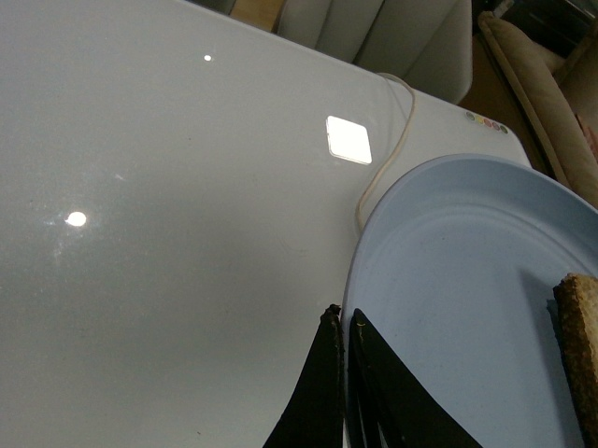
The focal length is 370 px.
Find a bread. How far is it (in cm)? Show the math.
Position in the image: (576, 294)
Opposite edges: (575, 273), (575, 412)
Size in the image = 412 − 273 = 139 px
Actual size ≈ 5.9 cm
Depth = focal length × actual size ÷ size in the image = 370 × 5.9 ÷ 139 = 15.7 cm
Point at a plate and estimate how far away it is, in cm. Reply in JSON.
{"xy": [465, 246], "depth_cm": 15.6}
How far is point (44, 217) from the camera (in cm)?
33.1
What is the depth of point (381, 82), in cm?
69.3
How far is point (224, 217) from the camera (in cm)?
41.4
